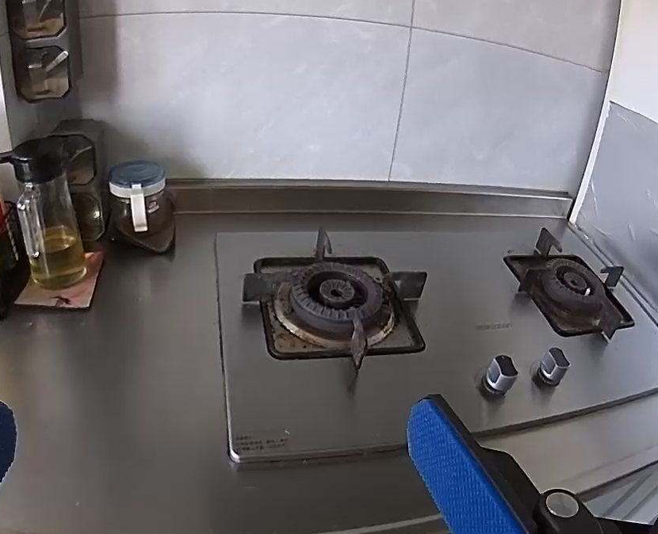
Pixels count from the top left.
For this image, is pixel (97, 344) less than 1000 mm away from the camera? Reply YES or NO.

YES.

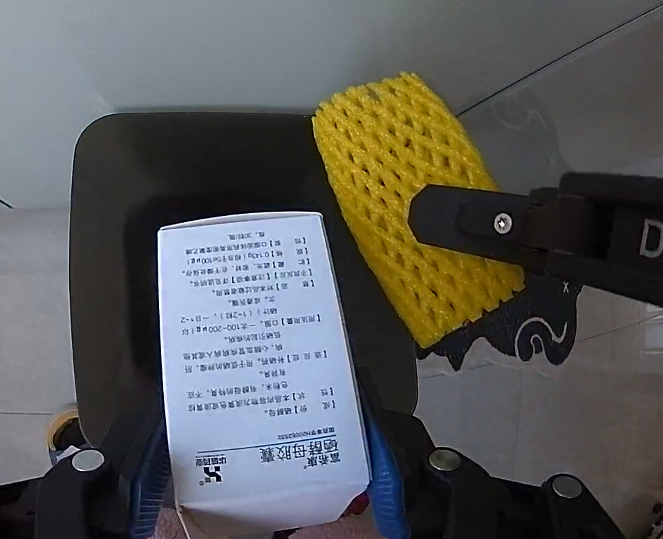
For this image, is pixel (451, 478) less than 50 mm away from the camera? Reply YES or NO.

NO.

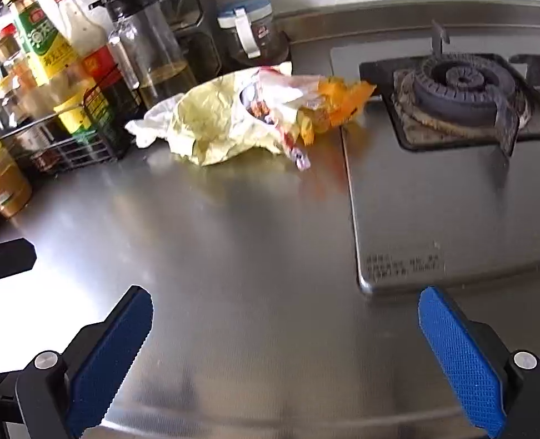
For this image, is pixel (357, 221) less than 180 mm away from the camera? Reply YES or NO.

NO.

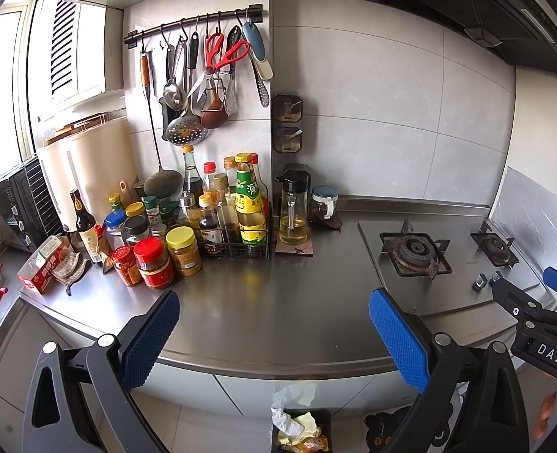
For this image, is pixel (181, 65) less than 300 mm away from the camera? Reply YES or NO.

NO.

